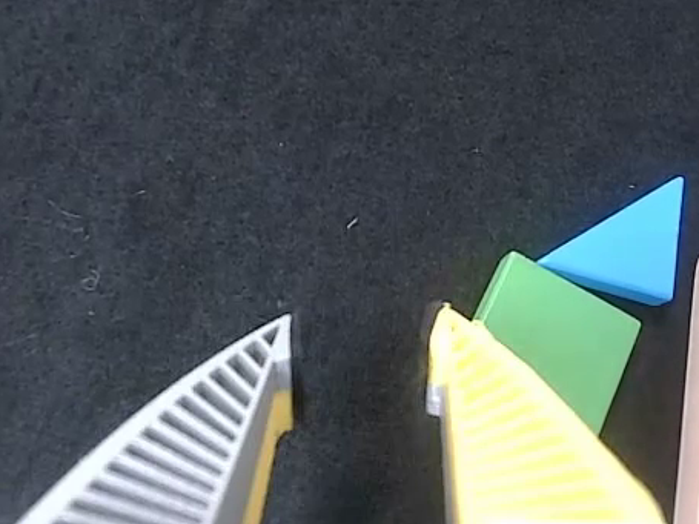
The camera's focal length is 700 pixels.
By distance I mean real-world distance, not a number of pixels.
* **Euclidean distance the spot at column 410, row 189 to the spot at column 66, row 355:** 9cm
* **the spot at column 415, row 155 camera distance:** 18cm
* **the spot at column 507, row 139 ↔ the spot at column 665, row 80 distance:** 5cm
